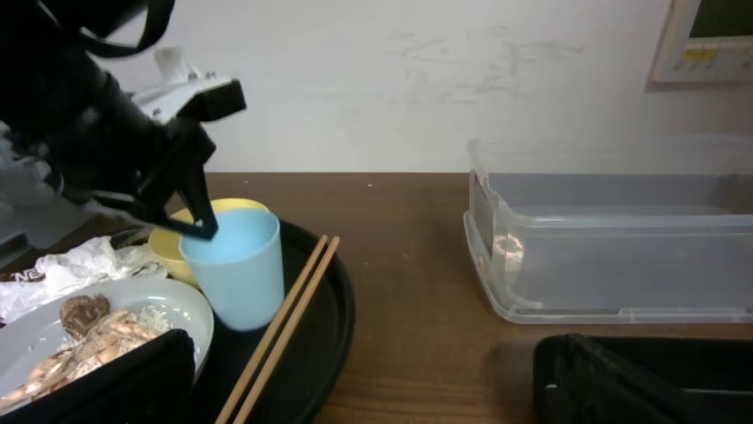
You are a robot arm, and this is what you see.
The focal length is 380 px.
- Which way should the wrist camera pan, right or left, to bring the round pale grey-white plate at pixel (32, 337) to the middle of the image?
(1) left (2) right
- 1
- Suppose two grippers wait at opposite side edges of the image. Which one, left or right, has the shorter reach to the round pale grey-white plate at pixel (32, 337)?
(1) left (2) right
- 1
